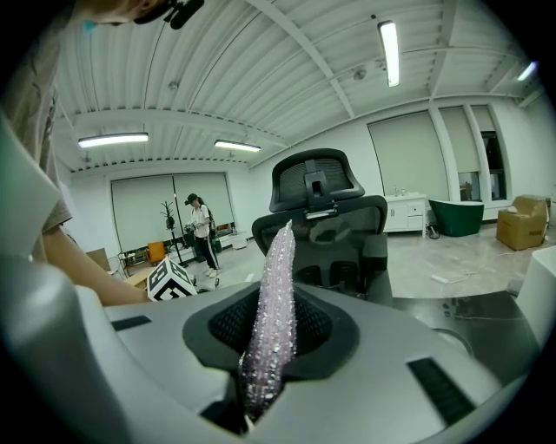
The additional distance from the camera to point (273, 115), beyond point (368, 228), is 1.9 m.
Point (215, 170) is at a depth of 3.9 m.
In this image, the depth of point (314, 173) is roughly 0.4 m.
